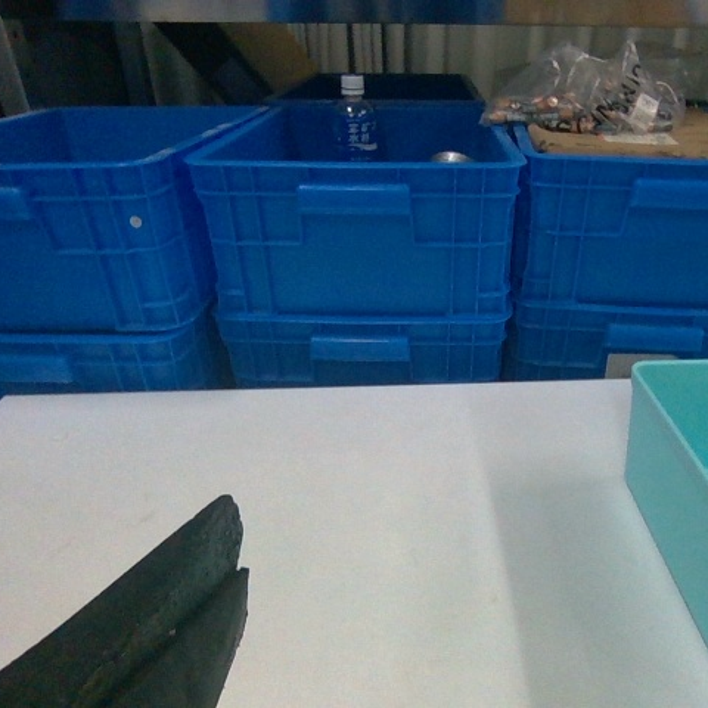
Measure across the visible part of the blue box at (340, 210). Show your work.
True size ≈ 29.0 cm
Endpoints: (205, 210), (512, 210)
Size in pixels = 512 - 205 = 307 px
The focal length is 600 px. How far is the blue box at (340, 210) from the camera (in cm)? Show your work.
Distance = focal length · true size / size in pixels = 600 · 29.0 / 307 = 56.7 cm
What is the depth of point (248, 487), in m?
0.476
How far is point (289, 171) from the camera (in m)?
0.541
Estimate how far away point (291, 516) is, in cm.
44.7
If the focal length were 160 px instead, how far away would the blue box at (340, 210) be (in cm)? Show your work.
Distance = focal length · true size / size in pixels = 160 · 29.0 / 307 = 15.1 cm
